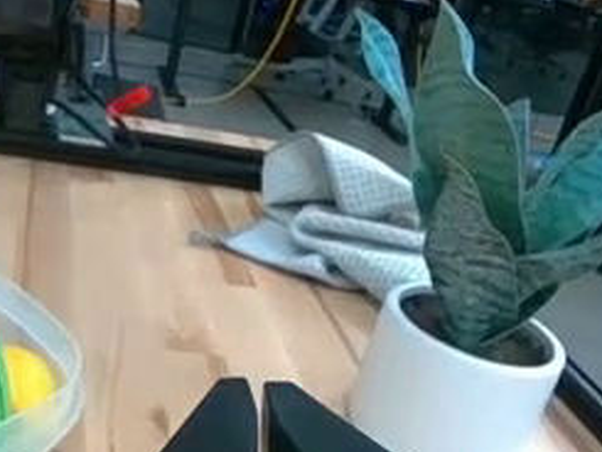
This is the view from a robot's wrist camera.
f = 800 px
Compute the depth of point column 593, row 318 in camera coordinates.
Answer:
Around 287.9 cm.
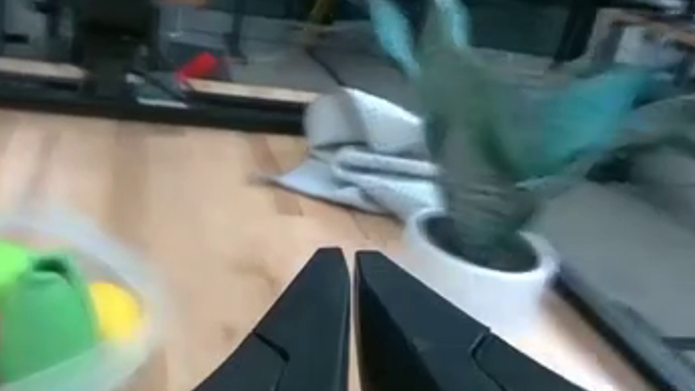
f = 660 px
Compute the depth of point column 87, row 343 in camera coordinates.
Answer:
Around 30.6 cm.
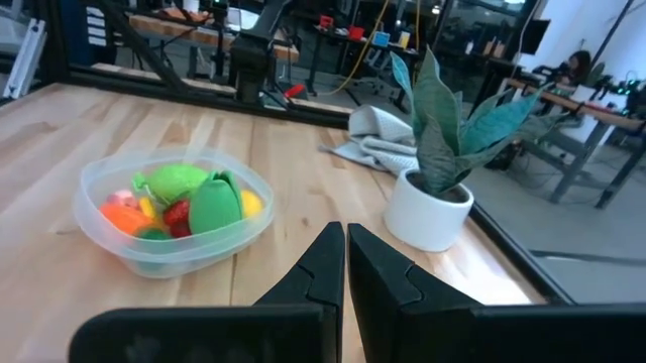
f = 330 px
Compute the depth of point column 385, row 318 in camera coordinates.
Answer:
Around 6.7 cm.
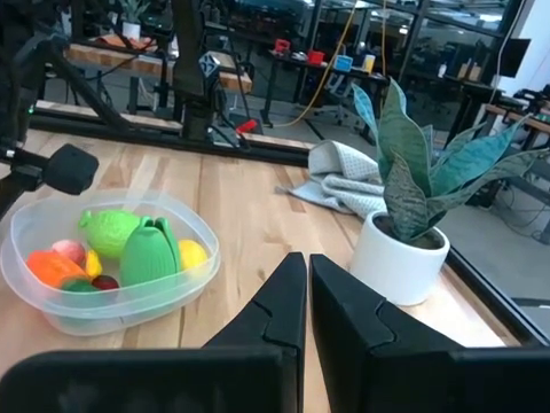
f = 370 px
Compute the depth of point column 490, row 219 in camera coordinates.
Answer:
Around 294.6 cm.
